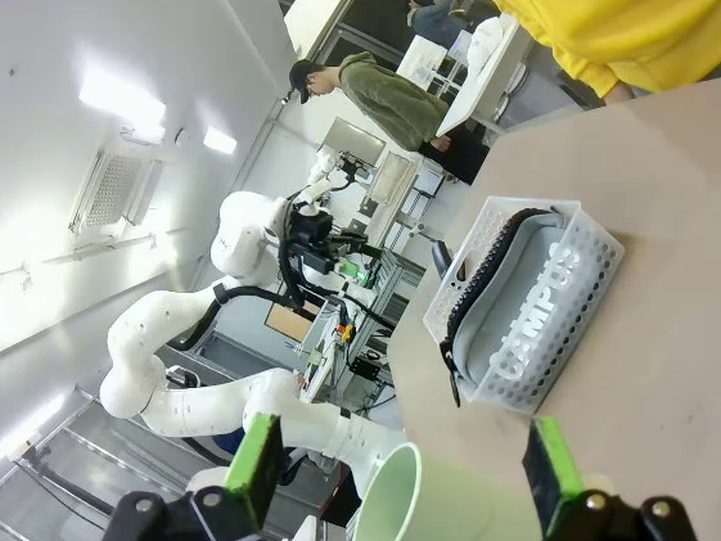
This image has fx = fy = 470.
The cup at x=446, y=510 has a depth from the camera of 23 centimetres.
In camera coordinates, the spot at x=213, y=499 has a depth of 9 centimetres.
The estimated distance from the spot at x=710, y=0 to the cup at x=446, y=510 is 56 centimetres.
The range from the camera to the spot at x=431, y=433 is 64 centimetres.
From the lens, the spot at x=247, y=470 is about 10 centimetres away.
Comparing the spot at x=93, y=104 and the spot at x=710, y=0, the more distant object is the spot at x=93, y=104.
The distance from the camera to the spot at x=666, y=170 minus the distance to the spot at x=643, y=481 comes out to 13 centimetres.
